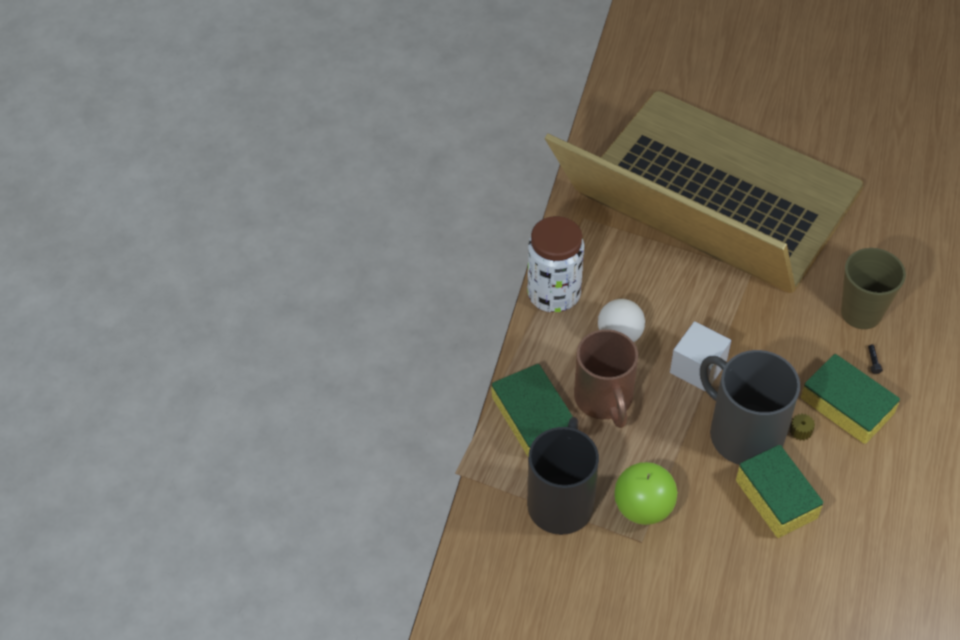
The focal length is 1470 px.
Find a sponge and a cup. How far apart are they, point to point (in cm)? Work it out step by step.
Sponge: pixel (850, 398), depth ≈ 171.9 cm
Cup: pixel (873, 279), depth ≈ 181.6 cm
Gap in the image plane ≈ 15.1 cm
Depth gap = 181.6 − 171.9 = 9.7 cm
Total distance = √(gap in the image plane² + depth gap²) = √(15.1² + 9.7²) = 17.9 cm
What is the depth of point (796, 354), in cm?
179.6
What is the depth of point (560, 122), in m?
2.882
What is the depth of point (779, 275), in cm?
178.9
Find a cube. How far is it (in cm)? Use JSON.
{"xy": [695, 353], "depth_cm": 173.6}
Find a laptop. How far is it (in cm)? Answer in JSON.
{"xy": [717, 181], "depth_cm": 194.6}
